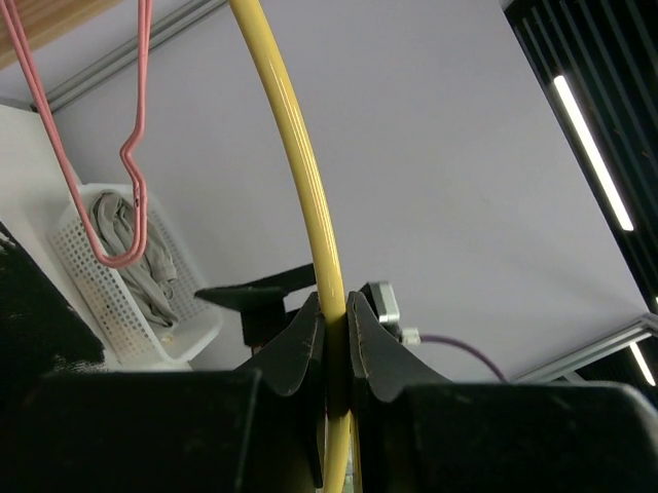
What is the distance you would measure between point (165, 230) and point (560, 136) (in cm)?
85.9

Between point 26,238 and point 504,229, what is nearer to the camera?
point 26,238

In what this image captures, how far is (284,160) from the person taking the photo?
86.1 centimetres

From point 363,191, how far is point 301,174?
760 millimetres

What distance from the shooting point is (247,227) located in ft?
2.909

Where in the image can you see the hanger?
(298,154)

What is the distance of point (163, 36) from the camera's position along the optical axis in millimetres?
828

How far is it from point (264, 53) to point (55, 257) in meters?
0.744

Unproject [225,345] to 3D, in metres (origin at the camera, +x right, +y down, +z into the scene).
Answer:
(-0.252, 0.229, 0.932)

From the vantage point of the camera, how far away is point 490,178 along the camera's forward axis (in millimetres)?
832

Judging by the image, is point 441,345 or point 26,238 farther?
point 441,345

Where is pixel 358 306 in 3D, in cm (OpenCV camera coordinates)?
(0.7, 1.8, 12.4)

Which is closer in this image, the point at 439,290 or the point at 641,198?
the point at 439,290

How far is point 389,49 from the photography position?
0.812m

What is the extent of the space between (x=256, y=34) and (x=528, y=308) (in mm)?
905

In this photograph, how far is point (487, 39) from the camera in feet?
2.610

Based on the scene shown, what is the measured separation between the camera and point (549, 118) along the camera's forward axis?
80.8 cm

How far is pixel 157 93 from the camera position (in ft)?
2.820
